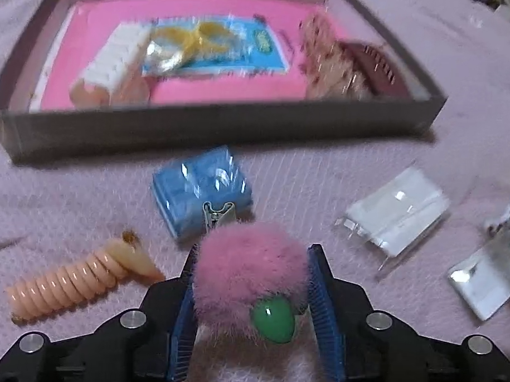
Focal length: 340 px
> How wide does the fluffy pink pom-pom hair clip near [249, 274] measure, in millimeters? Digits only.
32
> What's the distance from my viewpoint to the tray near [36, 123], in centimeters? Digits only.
15.3
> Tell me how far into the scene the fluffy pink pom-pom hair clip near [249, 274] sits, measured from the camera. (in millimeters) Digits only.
87
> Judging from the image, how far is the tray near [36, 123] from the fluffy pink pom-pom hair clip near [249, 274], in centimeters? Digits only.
14.0
